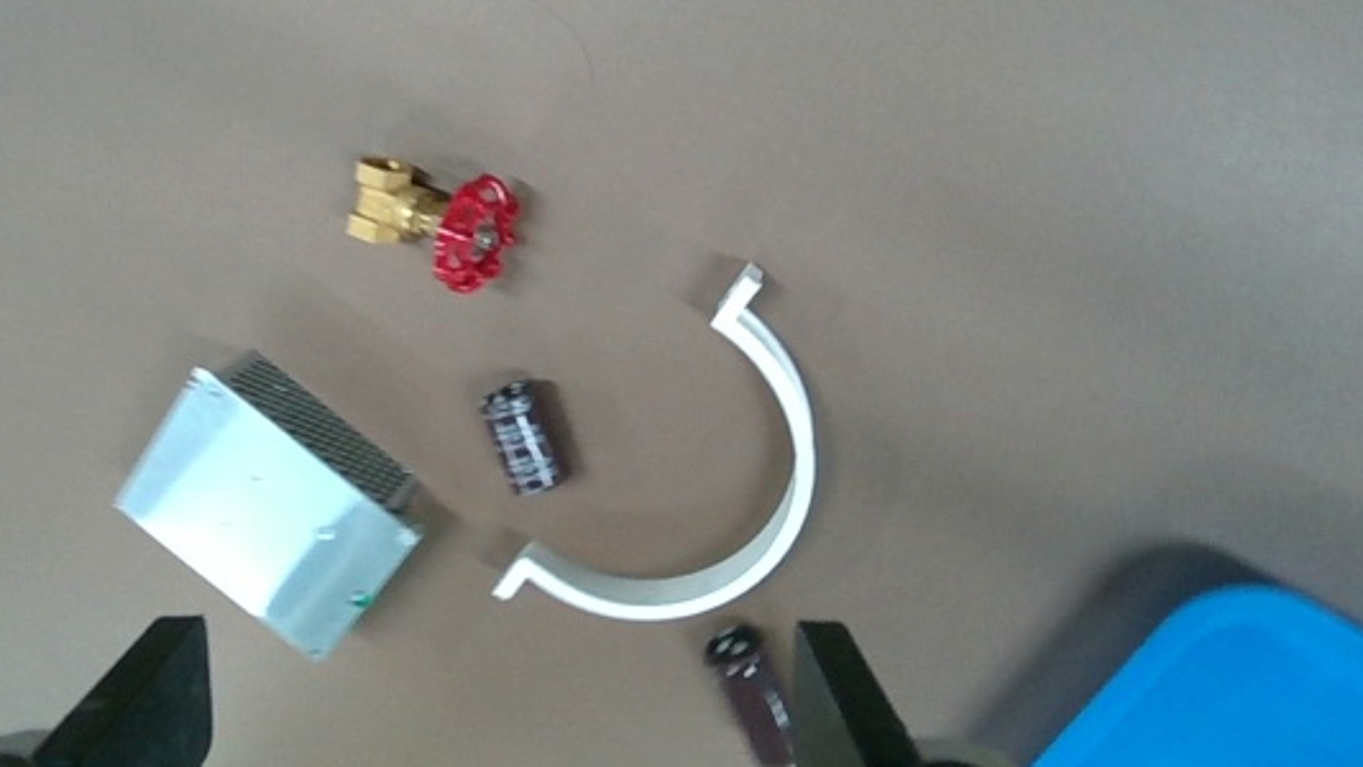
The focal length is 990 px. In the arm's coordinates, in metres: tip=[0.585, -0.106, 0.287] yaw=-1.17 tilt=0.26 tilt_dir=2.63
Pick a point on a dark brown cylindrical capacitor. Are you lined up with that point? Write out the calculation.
Dark brown cylindrical capacitor: pixel (517, 423)
Where the gripper would land: (675, 280)
Error right in the image ~ -0.068 m
Error up in the image ~ -0.061 m
Image right, in the arm's axes = (cos(yaw), sin(yaw)) = (cos(-1.17), sin(-1.17)) = (0.390, -0.921)
Image up, in the arm's axes = (-sin(yaw), cos(yaw)) = (0.921, 0.390)
Move = error right * image right + error up * image up = -0.068 * (0.390, -0.921) + (-0.061) * (0.921, 0.390) = (-0.083, 0.039) m
Target = tip + move = (0.585, -0.106) + (-0.083, 0.039) = (0.502, -0.067) m
Distance to move = sqrt((-0.083)**2 + 0.039**2) = 0.092 m
Lined up (within 0.02 m)? 0.092 >= 0.02, so no
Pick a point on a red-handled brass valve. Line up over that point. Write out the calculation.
Red-handled brass valve: pixel (397, 205)
Where the gripper would land: (675, 280)
Error right in the image ~ -0.118 m
Error up in the image ~ 0.036 m
Image right, in the arm's axes = (cos(yaw), sin(yaw)) = (cos(-1.17), sin(-1.17)) = (0.390, -0.921)
Image up, in the arm's axes = (-sin(yaw), cos(yaw)) = (0.921, 0.390)
Move = error right * image right + error up * image up = -0.118 * (0.390, -0.921) + 0.036 * (0.921, 0.390) = (-0.013, 0.123) m
Target = tip + move = (0.585, -0.106) + (-0.013, 0.123) = (0.572, 0.017) m
Distance to move = sqrt((-0.013)**2 + 0.123**2) = 0.124 m
Lined up to begin with (within 0.02 m)? 0.124 >= 0.02, so no
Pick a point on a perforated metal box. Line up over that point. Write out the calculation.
Perforated metal box: pixel (257, 481)
Where the gripper would land: (675, 280)
Error right in the image ~ -0.196 m
Error up in the image ~ -0.095 m
Image right, in the arm's axes = (cos(yaw), sin(yaw)) = (cos(-1.17), sin(-1.17)) = (0.390, -0.921)
Image up, in the arm's axes = (-sin(yaw), cos(yaw)) = (0.921, 0.390)
Move = error right * image right + error up * image up = -0.196 * (0.390, -0.921) + (-0.095) * (0.921, 0.390) = (-0.164, 0.143) m
Target = tip + move = (0.585, -0.106) + (-0.164, 0.143) = (0.421, 0.037) m
Distance to move = sqrt((-0.164)**2 + 0.143**2) = 0.218 m
Lined up to begin with (within 0.02 m)? 0.218 >= 0.02, so no
